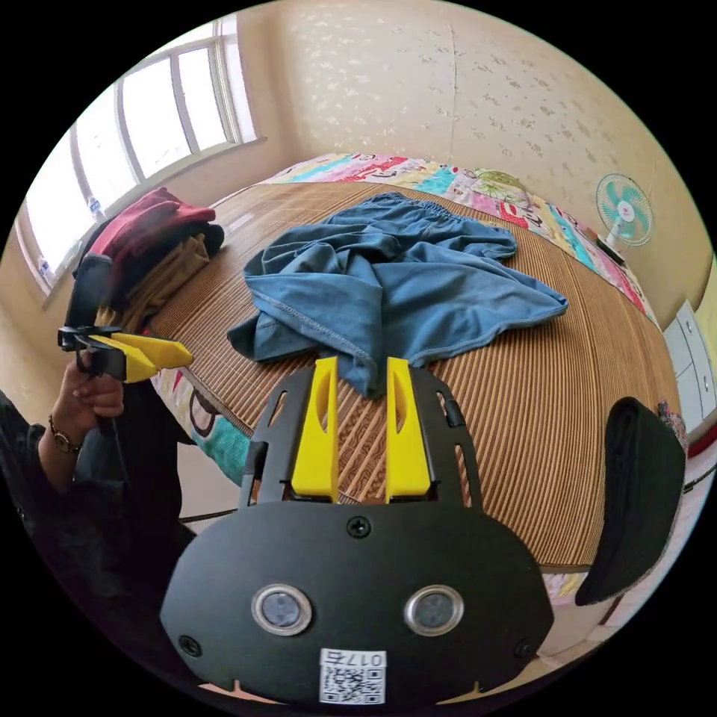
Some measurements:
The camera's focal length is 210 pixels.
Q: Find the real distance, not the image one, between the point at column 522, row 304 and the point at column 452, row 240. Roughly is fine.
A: 21 cm
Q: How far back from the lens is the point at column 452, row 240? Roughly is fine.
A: 37 cm
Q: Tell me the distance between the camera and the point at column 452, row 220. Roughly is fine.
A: 42 cm
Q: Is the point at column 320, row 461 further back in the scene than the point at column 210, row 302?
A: no
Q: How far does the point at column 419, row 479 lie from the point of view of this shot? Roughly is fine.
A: 6 cm
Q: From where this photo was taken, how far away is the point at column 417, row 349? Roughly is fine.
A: 25 cm
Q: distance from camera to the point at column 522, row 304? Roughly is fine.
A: 26 cm
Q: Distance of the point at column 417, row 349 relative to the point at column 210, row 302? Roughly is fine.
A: 37 cm
